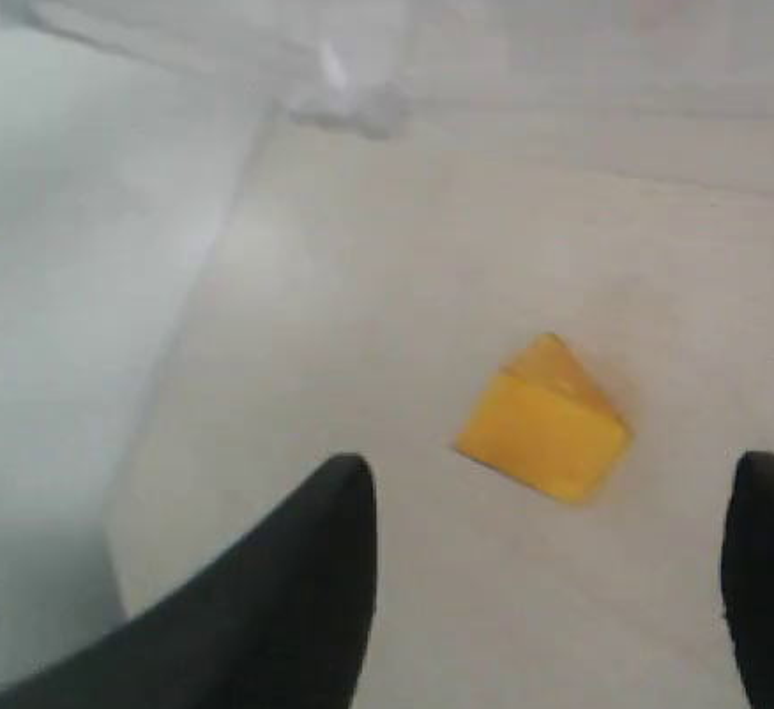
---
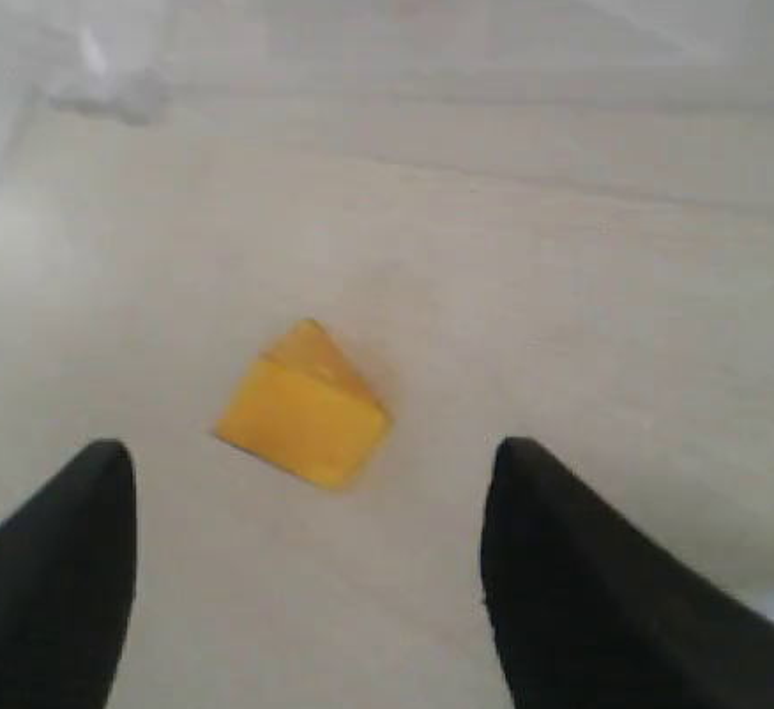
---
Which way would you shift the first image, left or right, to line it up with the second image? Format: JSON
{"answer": "left"}
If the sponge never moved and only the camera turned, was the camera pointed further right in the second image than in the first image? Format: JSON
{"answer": "yes"}
